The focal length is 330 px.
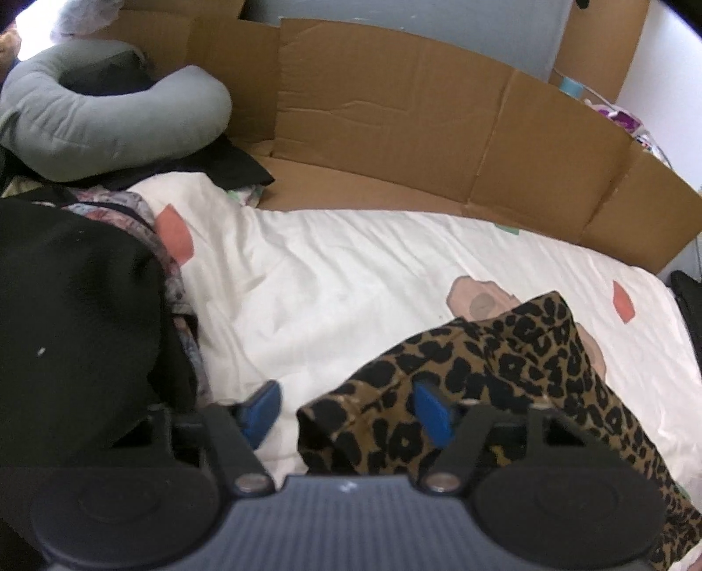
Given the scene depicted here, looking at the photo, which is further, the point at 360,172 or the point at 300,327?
the point at 360,172

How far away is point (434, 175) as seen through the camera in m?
0.415

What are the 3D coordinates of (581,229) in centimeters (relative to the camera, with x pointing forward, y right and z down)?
(40.7, 36.5, -12.5)

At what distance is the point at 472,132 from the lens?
35.6 centimetres

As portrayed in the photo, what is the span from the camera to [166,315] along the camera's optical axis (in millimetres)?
155

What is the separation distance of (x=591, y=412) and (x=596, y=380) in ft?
0.125

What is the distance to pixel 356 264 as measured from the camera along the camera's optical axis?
0.288 metres

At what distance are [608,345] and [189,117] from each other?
0.521 meters

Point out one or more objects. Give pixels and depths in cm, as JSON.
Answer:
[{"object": "cardboard wall", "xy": [395, 128], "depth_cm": 37.5}, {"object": "grey pillow", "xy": [105, 128], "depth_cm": 18.1}]

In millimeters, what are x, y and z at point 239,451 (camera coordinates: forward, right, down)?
(66, -26, 33)

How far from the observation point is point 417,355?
0.555 ft

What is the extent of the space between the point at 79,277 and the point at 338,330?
18.1cm

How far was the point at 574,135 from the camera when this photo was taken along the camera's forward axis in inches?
12.16

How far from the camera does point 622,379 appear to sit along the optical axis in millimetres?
265

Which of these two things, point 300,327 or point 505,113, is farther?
point 505,113

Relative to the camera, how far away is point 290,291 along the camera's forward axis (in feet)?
0.844

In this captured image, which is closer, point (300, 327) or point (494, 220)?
point (300, 327)

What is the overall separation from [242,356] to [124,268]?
0.345ft
